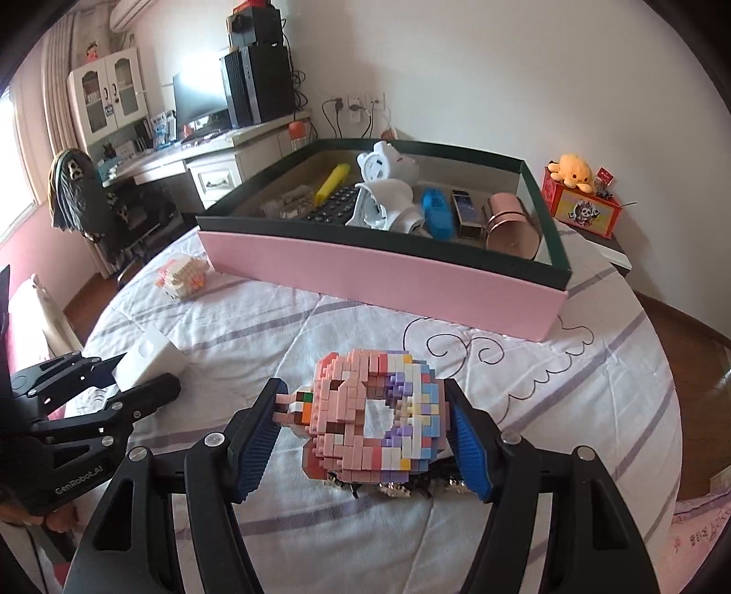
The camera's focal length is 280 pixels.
Is the black hair clip @ column 411, row 489 in excess of 2.4 inches from the lens? Yes or no? Yes.
Is pixel column 558, row 432 in excess of 2 inches from the lens? Yes or no? Yes.
Is the pink box @ column 379, row 274 in excess of 3 inches from the lens? Yes or no? Yes.
